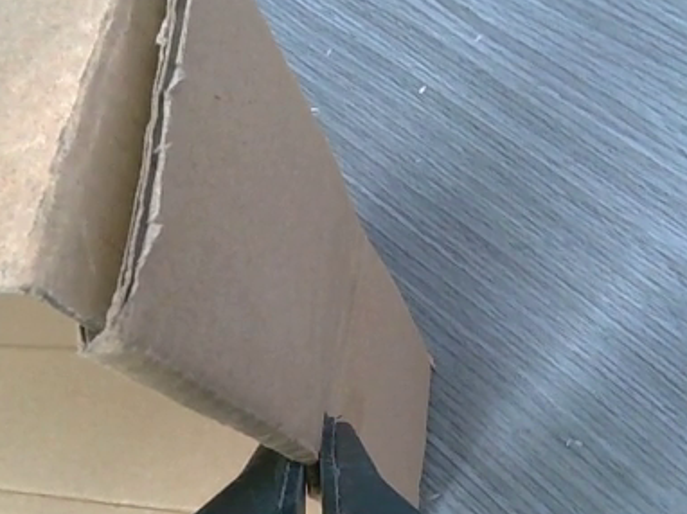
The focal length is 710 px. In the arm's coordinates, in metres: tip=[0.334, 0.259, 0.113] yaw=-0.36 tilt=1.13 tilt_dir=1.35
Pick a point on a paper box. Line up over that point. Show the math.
Paper box: at (67, 265)
Spot straight below the gripper: (309, 428)
Gap right in the picture ≈ 0.002 m
Gap up in the picture ≈ 0.006 m
Picture right, in the arm's axes = (cos(yaw), sin(yaw)) = (cos(-0.36), sin(-0.36)) = (0.936, -0.352)
Picture up, in the arm's axes = (-sin(yaw), cos(yaw)) = (0.352, 0.936)
Move = gap right · picture right + gap up · picture up = 0.002 · (0.936, -0.352) + 0.006 · (0.352, 0.936) = (0.004, 0.005) m
Target = tip + move = (0.334, 0.259) + (0.004, 0.005) = (0.338, 0.264) m
Distance to move = √(0.004² + 0.005²) = 0.006 m
Lined up to begin with (within 0.02 m)? 0.006 < 0.02, so yes
